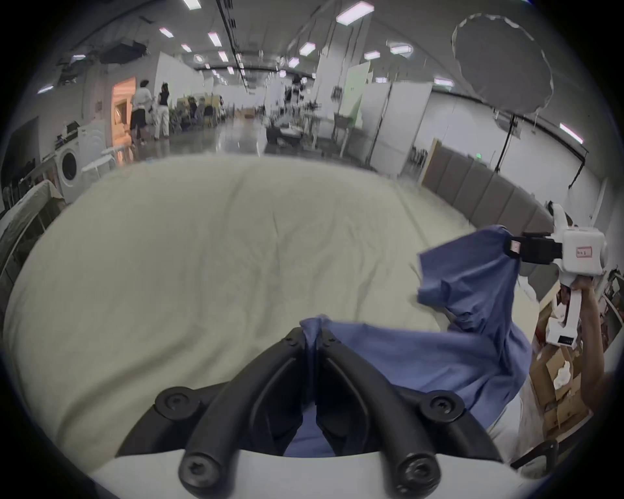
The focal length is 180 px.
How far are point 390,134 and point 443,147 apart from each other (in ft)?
7.134

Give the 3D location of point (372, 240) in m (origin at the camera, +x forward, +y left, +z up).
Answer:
(0.400, -0.136, 0.021)

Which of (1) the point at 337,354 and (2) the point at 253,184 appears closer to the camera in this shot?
(1) the point at 337,354

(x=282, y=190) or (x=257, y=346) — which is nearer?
(x=257, y=346)

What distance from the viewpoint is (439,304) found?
0.916 feet

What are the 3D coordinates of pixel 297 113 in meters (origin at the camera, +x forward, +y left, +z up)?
(3.268, 0.305, 2.960)

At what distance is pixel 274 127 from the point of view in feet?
10.609

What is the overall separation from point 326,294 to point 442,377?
0.652ft

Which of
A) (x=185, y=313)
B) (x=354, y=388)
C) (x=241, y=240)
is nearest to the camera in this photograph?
(x=354, y=388)

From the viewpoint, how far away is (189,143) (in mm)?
3020

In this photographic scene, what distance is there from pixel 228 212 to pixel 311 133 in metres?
4.253

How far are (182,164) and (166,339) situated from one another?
0.709 metres

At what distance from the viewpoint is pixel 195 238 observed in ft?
0.944

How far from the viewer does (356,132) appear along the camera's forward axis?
3556 millimetres

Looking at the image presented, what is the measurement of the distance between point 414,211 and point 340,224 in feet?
1.389

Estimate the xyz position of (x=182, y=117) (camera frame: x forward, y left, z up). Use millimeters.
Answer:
(3821, 4073, 4188)

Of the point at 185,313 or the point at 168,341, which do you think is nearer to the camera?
the point at 168,341

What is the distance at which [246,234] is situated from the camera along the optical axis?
0.325 metres

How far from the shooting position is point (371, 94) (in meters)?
2.811

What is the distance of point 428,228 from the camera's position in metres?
0.553

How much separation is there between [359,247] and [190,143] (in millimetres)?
4501

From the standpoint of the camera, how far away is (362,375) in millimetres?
62

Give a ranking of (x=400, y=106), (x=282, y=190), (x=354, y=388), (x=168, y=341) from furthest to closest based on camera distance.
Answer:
(x=400, y=106) → (x=282, y=190) → (x=168, y=341) → (x=354, y=388)
